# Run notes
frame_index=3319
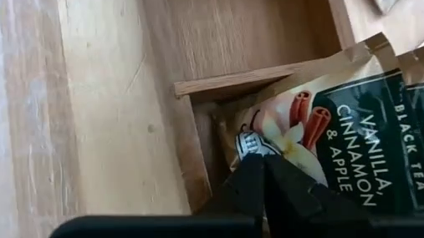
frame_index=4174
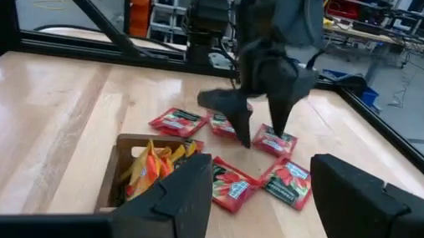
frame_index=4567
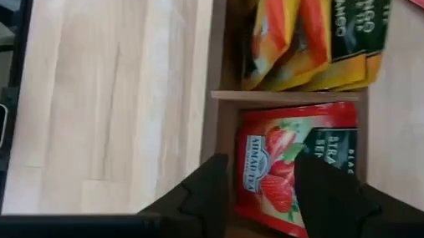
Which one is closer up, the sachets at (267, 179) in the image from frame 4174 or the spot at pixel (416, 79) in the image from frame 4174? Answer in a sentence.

I'd say the sachets at (267, 179) in the image from frame 4174.

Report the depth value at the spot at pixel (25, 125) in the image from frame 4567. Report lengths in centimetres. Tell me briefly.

27.2 cm, roughly.

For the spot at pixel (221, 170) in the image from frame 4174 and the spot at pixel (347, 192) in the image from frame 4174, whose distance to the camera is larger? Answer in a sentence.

The farther one is the spot at pixel (221, 170) in the image from frame 4174.

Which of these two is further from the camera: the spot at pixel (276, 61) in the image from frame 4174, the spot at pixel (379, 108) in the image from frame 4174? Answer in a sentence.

The spot at pixel (379, 108) in the image from frame 4174 is further.

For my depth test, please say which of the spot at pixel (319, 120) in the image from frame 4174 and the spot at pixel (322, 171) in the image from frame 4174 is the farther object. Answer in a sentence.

The spot at pixel (319, 120) in the image from frame 4174 is the farther one.

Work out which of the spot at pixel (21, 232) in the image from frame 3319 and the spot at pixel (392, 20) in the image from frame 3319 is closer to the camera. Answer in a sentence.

The spot at pixel (21, 232) in the image from frame 3319 is the nearer one.

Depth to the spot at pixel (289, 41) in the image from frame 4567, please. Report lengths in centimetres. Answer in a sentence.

It's 11.3 cm away.

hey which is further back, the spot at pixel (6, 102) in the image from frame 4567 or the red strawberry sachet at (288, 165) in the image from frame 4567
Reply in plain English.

The spot at pixel (6, 102) in the image from frame 4567, I'd say.

